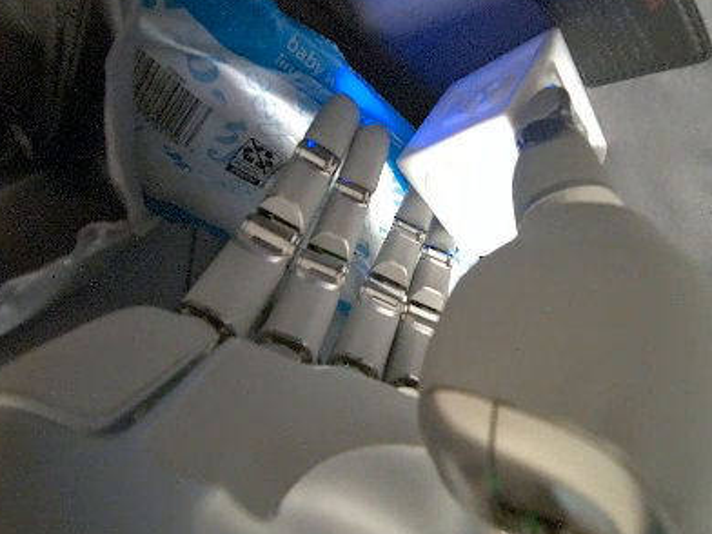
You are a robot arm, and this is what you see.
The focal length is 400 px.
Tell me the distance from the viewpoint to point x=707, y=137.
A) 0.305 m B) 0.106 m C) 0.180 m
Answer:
B
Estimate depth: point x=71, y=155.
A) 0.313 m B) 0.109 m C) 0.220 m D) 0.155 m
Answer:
D
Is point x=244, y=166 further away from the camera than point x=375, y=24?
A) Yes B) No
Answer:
A
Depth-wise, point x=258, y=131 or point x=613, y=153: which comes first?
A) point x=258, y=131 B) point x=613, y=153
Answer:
B
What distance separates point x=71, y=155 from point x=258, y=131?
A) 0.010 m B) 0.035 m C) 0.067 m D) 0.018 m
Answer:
C
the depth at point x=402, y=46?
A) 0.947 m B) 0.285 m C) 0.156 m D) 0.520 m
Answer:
C
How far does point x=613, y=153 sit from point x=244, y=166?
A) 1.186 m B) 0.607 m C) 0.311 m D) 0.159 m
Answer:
D
